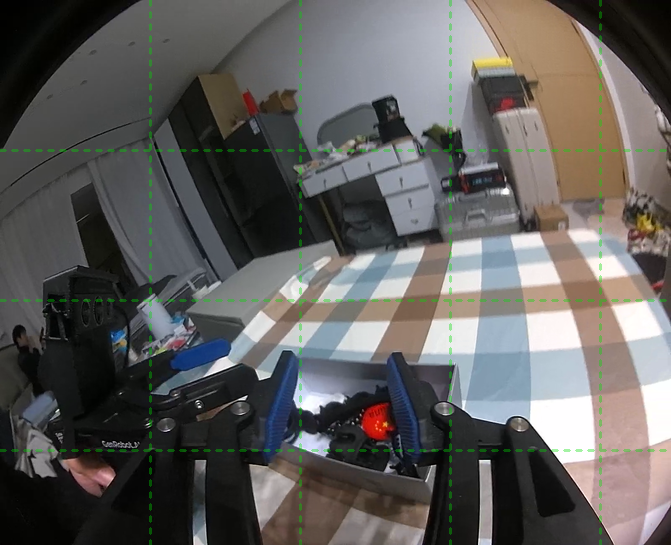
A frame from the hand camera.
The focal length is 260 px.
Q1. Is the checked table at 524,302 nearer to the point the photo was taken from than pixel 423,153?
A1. yep

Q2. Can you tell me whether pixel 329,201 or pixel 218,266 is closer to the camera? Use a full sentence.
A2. Out of pixel 329,201 and pixel 218,266, closest to the camera is pixel 329,201.

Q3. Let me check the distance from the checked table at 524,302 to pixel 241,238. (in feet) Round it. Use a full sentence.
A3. The actual distance between the checked table at 524,302 and pixel 241,238 is close to 9 ft.

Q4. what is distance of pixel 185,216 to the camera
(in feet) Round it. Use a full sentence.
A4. From the lens, pixel 185,216 is about 9 ft away.

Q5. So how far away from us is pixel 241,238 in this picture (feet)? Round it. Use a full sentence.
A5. Along the camera's viewing axis, pixel 241,238 is 8 ft out.

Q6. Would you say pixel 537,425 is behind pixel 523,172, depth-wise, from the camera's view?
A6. nope

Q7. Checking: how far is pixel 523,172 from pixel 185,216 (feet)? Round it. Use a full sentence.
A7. In the real scene, pixel 523,172 and pixel 185,216 are separated by 11 ft, point to point.

